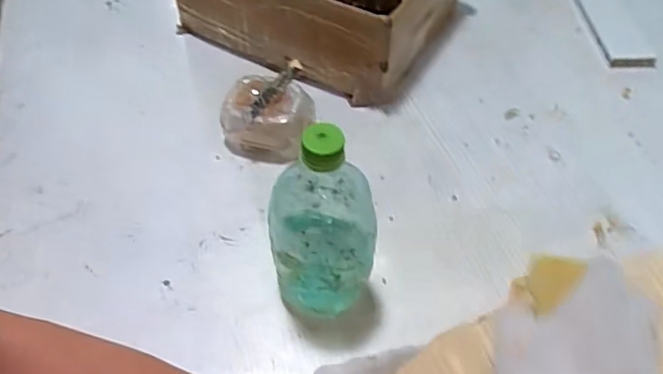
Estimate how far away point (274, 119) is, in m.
0.60
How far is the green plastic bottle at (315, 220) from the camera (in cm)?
45.9
